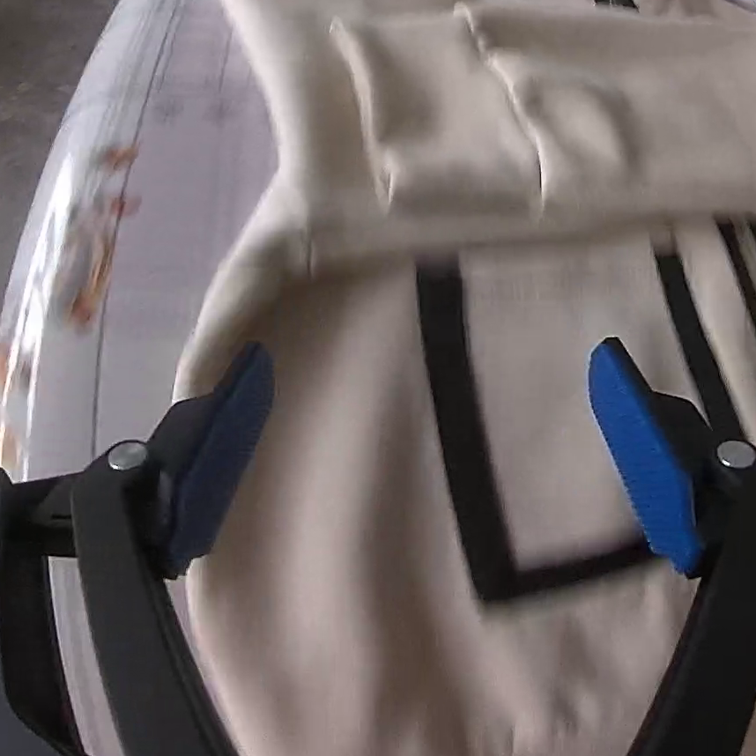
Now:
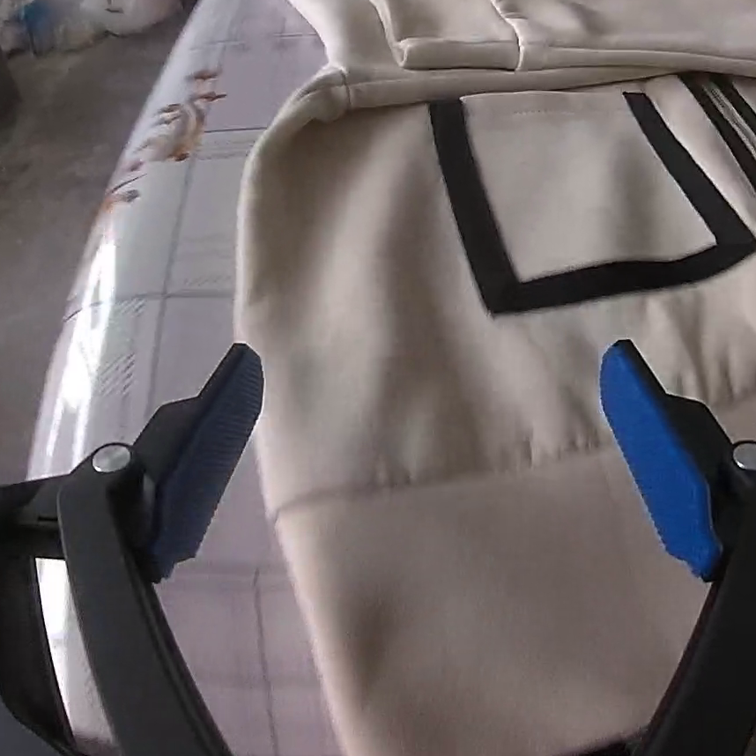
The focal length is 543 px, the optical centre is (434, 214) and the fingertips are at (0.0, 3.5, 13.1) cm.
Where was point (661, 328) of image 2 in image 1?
[655, 617]
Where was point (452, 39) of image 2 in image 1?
[454, 158]
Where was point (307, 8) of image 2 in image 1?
[260, 64]
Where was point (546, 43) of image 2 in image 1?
[576, 182]
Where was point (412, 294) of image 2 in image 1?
[398, 604]
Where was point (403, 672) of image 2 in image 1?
out of view
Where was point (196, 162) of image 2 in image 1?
[104, 336]
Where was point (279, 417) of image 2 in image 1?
[262, 740]
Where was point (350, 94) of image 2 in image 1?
[312, 261]
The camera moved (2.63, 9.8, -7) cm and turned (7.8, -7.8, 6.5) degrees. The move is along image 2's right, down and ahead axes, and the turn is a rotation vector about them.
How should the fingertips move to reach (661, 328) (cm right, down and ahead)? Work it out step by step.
In image 1: (655, 617)
Lens distortion: too large to triangulate
Depth: about 17.0 cm
Right of the camera: about 7.7 cm
Down from the camera: about 3.9 cm
From the fingertips = (right, down, depth) - fingertips = (7.7, 3.9, 17.0) - (0.0, 3.5, 13.1) = (7.7, 0.4, 3.9) cm
Between the fingers? no
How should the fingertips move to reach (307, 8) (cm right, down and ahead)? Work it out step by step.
In image 1: (260, 64)
Lens distortion: large, but it mostly cancels out here
Without the rotation = (260, 64) rotated by (-7.8, 7.8, -6.5) degrees = (331, 160)
Parallax in y = 160 - 8 = 152 px
Pixels from centre = 160 - 214 = -54 px
Depth = (focal length * move down - pixels from centre * move ahead) / parallax = (543 * 9.8 - (-54) * (-7)) / 152 = (5321.4 - 378) / 152 = 4943.4 / 152 = 32.5 cm
Right of the camera: about -8.2 cm
Down from the camera: about -13.2 cm
From the fingertips = (right, down, depth) - fingertips = (-8.2, -13.2, 32.5) - (0.0, 3.5, 13.1) = (-8.2, -16.7, 19.4) cm
Between the fingers? no
